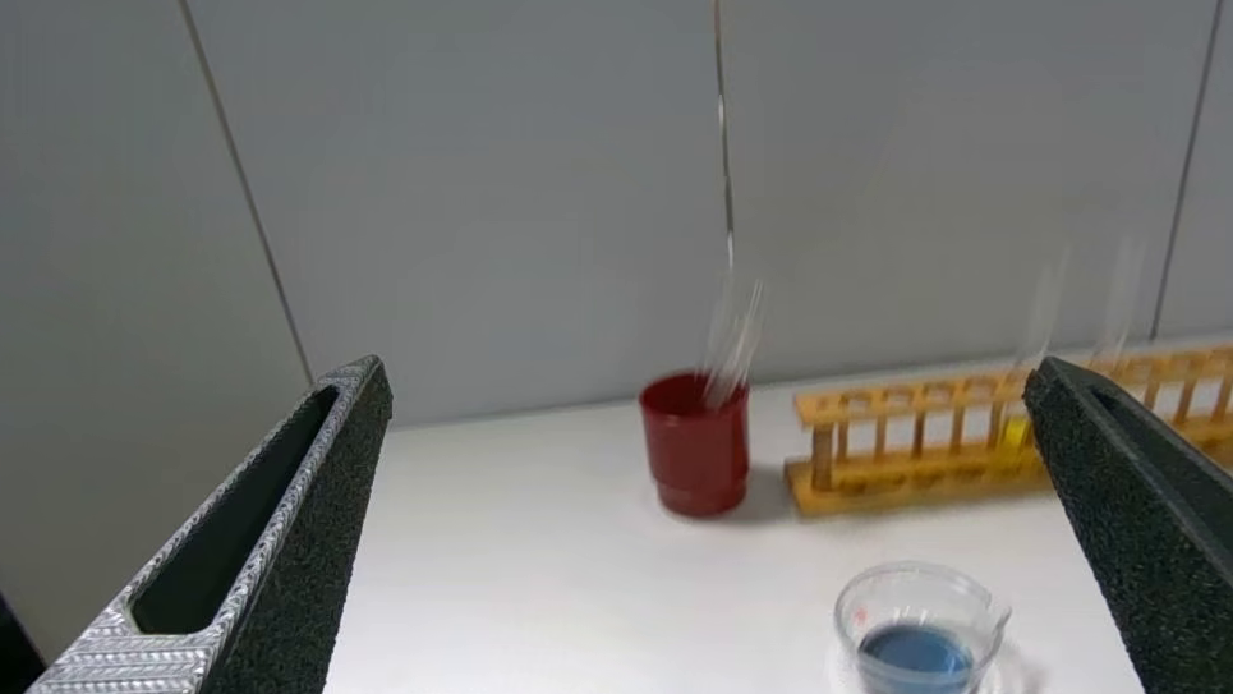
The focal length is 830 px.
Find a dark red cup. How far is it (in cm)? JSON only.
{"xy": [695, 435], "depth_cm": 58.3}
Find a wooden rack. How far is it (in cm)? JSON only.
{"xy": [916, 470], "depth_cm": 60.7}
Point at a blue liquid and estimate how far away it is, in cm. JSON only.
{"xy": [911, 646], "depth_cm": 47.3}
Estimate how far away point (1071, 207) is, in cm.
72.1
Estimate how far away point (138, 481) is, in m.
0.835
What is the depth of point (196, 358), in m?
0.773
